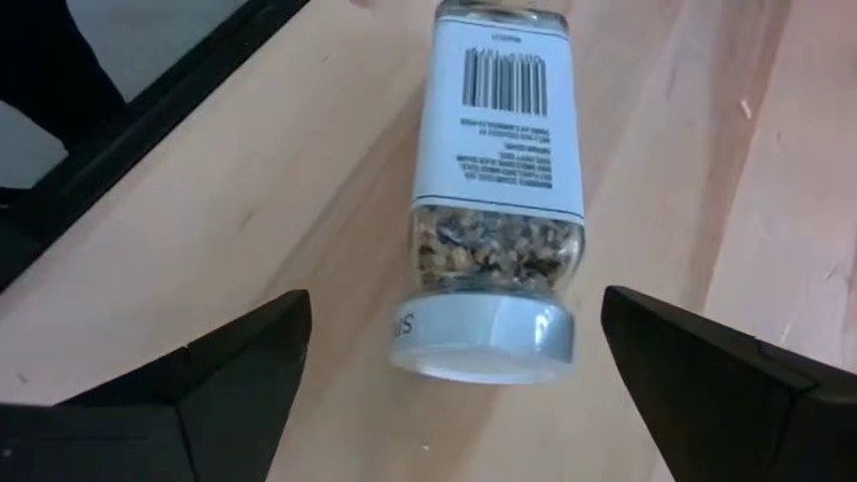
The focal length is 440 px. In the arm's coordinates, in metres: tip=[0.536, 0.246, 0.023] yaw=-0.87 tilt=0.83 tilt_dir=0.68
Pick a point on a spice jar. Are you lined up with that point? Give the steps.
Spice jar: pixel (496, 201)
Going straight down, the gripper lands at: (469, 312)
Error right in the picture ≈ 0.004 m
Error up in the picture ≈ 0.019 m
Picture right, in the arm's axes = (cos(yaw), sin(yaw)) = (cos(-0.87), sin(-0.87)) = (0.645, -0.764)
Picture up, in the arm's axes = (-sin(yaw), cos(yaw)) = (0.764, 0.645)
Move = error right × picture right + error up × picture up = 0.004 × (0.645, -0.764) + 0.019 × (0.764, 0.645) = (0.017, 0.009) m
Goal = tip + move = (0.536, 0.246) + (0.017, 0.009) = (0.553, 0.255) m
Length of the move = √(0.017² + 0.009²) = 0.019 m
Lined up (within 0.02 m)? 0.019 < 0.02, so yes
